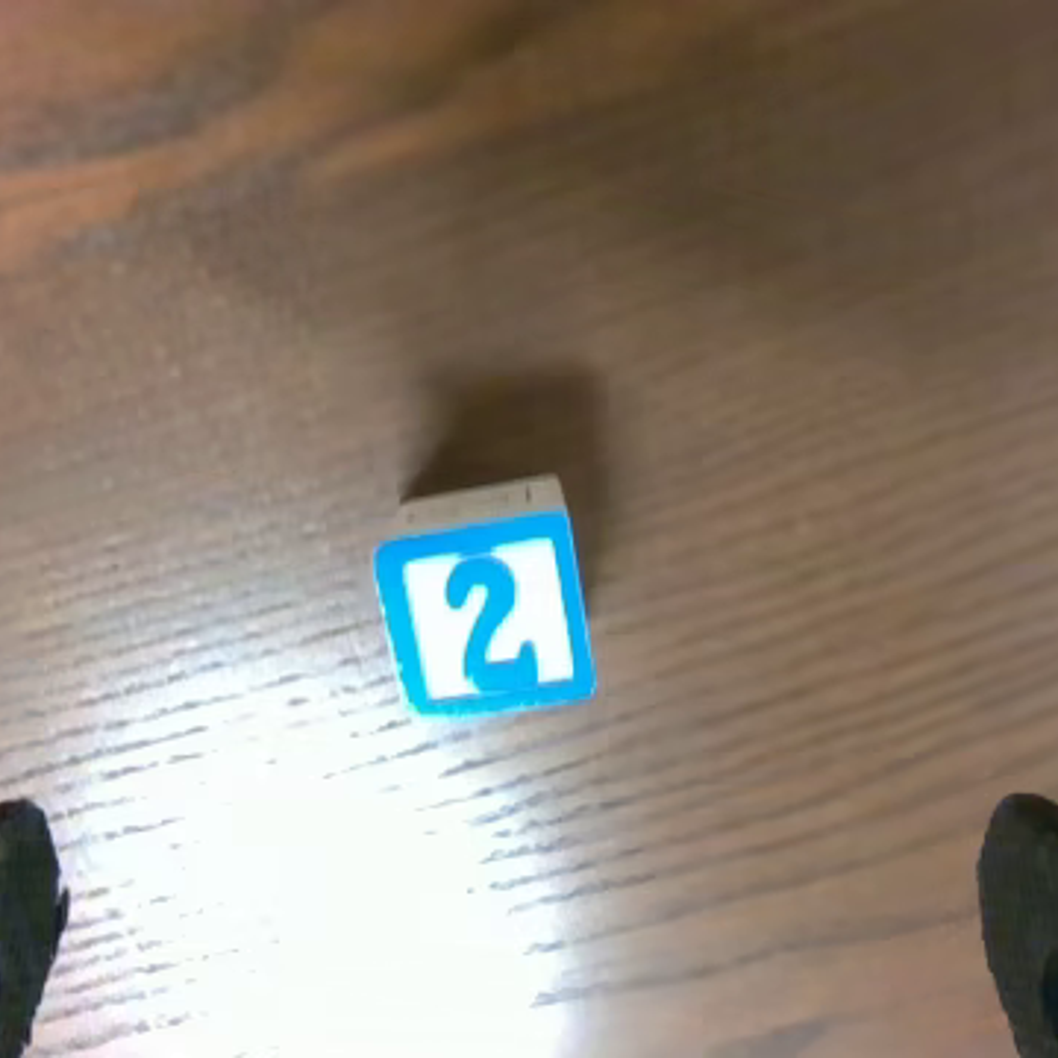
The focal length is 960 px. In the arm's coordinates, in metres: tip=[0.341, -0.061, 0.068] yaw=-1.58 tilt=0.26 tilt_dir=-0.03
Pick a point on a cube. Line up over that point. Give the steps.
Cube: at (477, 562)
Spot straight below the gripper: (504, 698)
Gap right in the picture ≈ -0.003 m
Gap up in the picture ≈ 0.021 m
Picture right, in the arm's axes = (cos(yaw), sin(yaw)) = (cos(-1.58), sin(-1.58)) = (-0.009, -1.000)
Picture up, in the arm's axes = (-sin(yaw), cos(yaw)) = (1.000, -0.009)
Move = gap right * picture right + gap up * picture up = -0.003 * (-0.009, -1.000) + 0.021 * (1.000, -0.009) = (0.021, 0.003) m
Target = tip + move = (0.341, -0.061) + (0.021, 0.003) = (0.362, -0.058) m
Distance to move = sqrt(0.021^2 + 0.003^2) = 0.021 m
Lined up already (within 0.02 m)? 0.021 >= 0.02, so no
